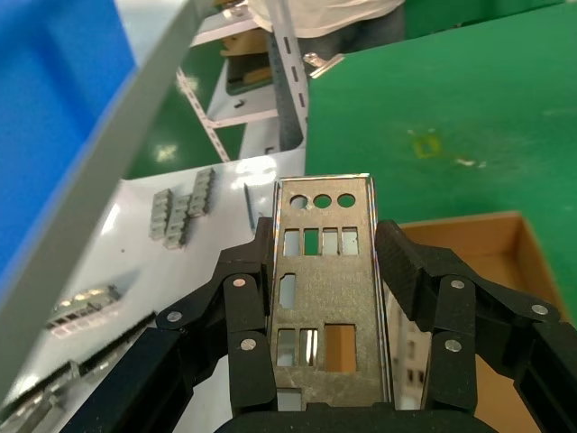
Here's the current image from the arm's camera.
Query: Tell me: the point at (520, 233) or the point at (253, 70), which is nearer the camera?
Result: the point at (520, 233)
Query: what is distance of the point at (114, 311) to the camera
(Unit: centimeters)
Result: 63.0 centimetres
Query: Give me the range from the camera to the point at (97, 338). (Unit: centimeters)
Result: 60.5 centimetres
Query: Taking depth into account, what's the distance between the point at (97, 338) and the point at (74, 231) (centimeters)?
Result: 53.9 centimetres
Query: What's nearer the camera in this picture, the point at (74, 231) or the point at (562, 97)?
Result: the point at (74, 231)
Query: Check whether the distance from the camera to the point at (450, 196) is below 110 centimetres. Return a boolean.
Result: true
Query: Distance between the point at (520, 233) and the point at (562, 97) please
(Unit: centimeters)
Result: 26.0 centimetres
